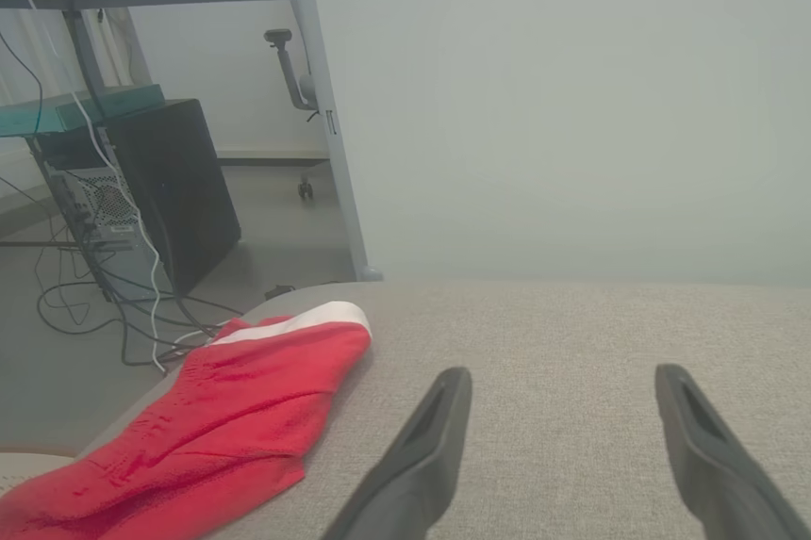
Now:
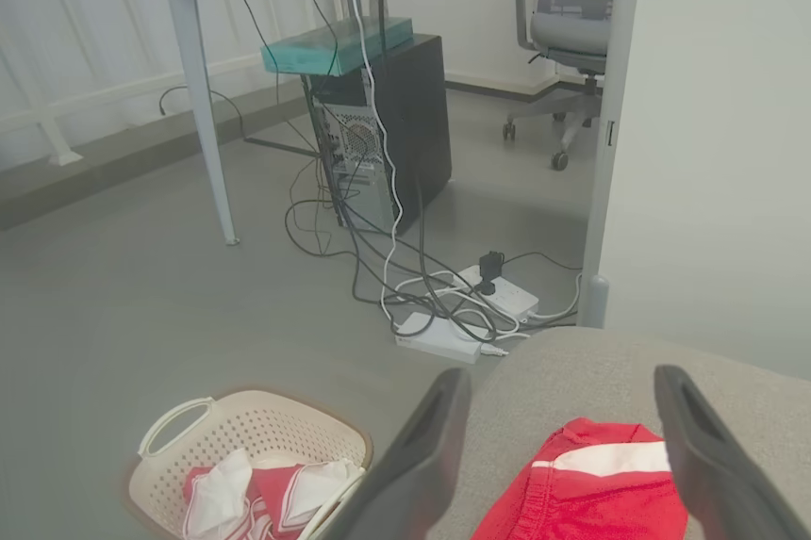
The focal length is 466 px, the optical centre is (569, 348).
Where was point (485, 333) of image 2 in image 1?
hidden
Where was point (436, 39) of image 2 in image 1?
[191, 101]
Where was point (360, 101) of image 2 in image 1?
[99, 160]
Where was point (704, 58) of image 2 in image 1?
[391, 40]
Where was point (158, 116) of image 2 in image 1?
out of view
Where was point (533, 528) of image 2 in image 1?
[183, 392]
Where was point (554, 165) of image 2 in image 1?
hidden
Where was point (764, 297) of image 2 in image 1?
[520, 249]
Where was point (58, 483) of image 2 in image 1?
out of view
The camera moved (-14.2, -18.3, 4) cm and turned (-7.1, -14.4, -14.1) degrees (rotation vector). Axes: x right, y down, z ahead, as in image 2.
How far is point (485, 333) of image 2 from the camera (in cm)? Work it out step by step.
Same point in image 1: hidden, so can't triangulate
Depth ≈ 106.8 cm
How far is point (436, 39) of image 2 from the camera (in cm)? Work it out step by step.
Same point in image 1: (191, 101)
Lens distortion: too large to triangulate
Depth ≈ 138.8 cm
